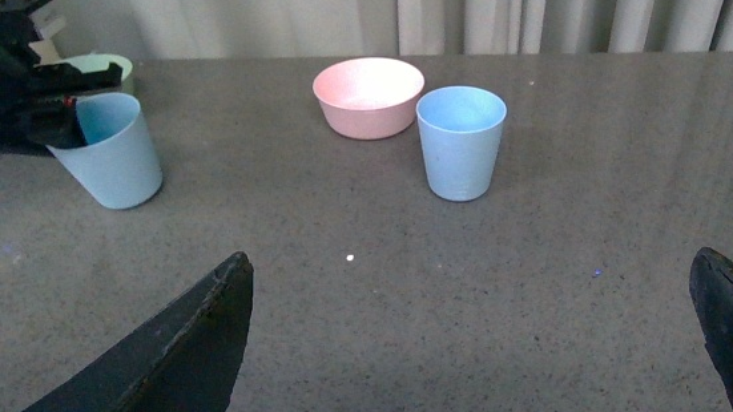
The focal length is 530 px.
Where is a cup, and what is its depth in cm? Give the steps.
Location: (459, 118)
Edge pixels: (461, 87), (461, 201)
Size in pixels = 201 - 87 = 114 px
True size ~ 10.5 cm
Distance = focal length * true size / size in pixels = 530 * 10.5 / 114 = 48.8 cm
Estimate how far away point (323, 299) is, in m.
0.387
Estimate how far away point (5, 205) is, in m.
0.479
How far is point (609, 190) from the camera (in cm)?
49.2
